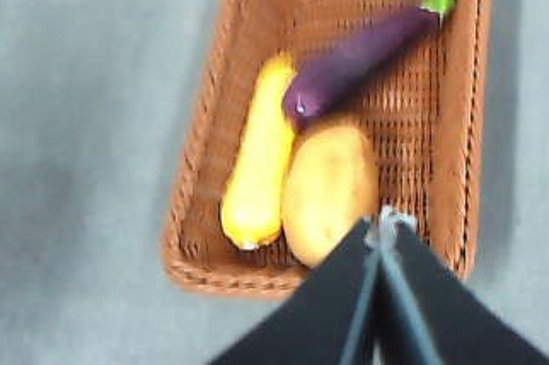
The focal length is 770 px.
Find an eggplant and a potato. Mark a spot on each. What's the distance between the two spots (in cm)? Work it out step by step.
Eggplant: pixel (338, 70), depth ≈ 50.8 cm
Potato: pixel (331, 186), depth ≈ 46.8 cm
Gap across the image ≈ 7.2 cm
Depth gap = 50.8 - 46.8 = 4.0 cm
Total distance = √(gap across the image² + depth gap²) = √(7.2² + 4.0²) = 8.2 cm
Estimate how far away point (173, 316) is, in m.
0.513
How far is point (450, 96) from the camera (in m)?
0.526
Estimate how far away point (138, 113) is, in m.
0.596
